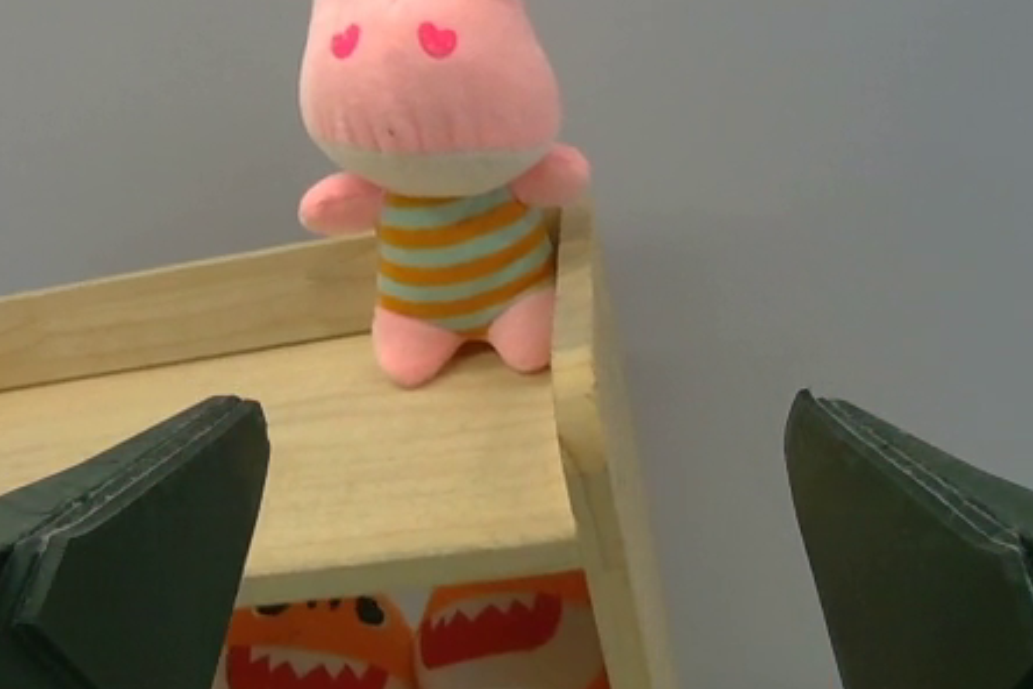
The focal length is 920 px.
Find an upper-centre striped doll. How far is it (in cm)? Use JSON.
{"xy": [429, 94], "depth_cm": 35.0}
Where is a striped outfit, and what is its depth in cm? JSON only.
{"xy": [461, 257], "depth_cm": 39.7}
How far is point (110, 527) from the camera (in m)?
0.096
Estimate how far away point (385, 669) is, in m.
0.469
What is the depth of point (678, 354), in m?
0.598
